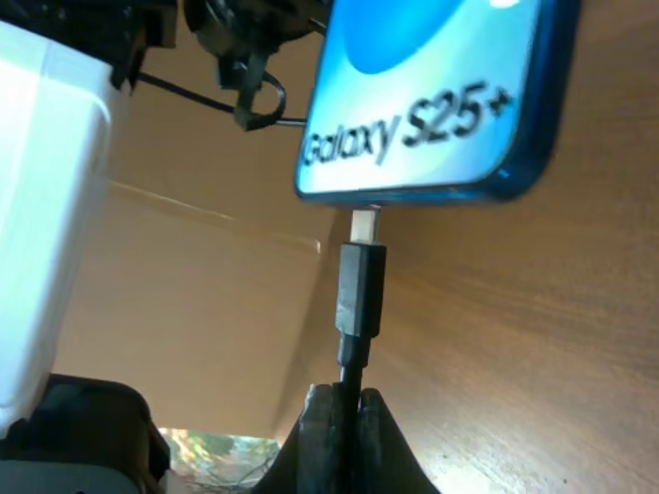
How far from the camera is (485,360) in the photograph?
419 mm

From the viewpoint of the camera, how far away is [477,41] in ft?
0.222

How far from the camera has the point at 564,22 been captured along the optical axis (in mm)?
59

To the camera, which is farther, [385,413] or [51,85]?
[51,85]

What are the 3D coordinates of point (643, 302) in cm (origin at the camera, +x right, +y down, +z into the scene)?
(21.9, 3.9, 29.7)

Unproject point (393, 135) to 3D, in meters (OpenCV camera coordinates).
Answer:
(0.012, -0.020, 0.081)

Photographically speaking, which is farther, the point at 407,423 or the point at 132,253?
the point at 132,253

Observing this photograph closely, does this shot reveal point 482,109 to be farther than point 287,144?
No

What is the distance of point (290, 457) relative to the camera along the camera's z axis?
63 mm

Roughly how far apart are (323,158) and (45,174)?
0.164 m

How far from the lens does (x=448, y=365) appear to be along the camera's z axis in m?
0.467

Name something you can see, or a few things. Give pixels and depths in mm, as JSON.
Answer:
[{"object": "charger", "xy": [359, 287], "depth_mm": 91}]

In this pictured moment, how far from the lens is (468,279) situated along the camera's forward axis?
1.555 ft

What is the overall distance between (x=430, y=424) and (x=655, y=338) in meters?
0.250

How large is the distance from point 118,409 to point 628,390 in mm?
332

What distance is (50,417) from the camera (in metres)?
0.239

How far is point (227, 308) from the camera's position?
2.774 feet

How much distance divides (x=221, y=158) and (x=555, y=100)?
794mm
